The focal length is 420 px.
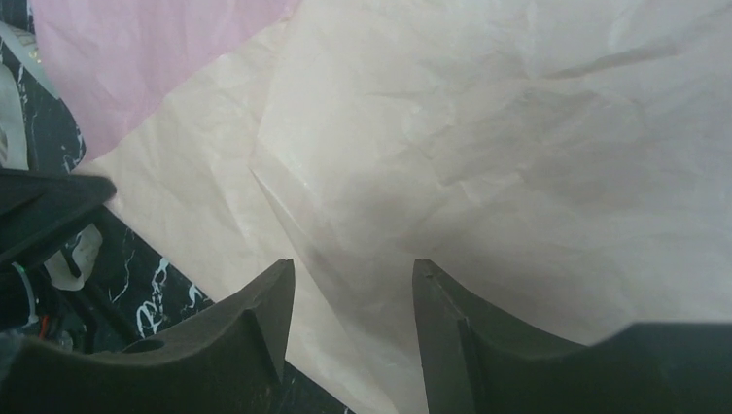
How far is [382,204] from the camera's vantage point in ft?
0.554

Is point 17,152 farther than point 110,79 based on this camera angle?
Yes

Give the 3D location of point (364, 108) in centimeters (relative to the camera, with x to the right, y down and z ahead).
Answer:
(-0.1, -4.0, 17.1)

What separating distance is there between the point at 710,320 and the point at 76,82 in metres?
0.381

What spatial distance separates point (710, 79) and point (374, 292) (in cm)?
13.2

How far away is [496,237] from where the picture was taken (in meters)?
0.151

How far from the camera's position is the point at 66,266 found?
34.1cm

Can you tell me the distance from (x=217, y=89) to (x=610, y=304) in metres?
0.200

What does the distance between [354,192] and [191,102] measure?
117 millimetres

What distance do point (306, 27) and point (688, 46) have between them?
0.136 metres

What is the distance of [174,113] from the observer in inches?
9.17

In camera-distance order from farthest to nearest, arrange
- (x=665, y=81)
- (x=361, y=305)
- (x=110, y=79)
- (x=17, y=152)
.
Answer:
(x=17, y=152)
(x=110, y=79)
(x=361, y=305)
(x=665, y=81)

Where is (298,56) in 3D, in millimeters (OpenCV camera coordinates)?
(-30, -66, 186)

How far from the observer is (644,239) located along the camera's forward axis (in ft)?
0.430

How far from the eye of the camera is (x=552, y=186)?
0.141 meters

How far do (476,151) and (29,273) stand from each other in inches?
16.63

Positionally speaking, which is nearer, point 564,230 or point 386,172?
point 564,230

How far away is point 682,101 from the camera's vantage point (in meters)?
0.123

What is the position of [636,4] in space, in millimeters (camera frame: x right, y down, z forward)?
(80, -60, 126)

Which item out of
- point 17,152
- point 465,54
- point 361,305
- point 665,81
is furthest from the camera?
point 17,152

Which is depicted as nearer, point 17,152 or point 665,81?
point 665,81

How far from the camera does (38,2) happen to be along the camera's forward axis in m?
0.321

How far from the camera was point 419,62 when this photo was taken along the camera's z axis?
0.158 meters
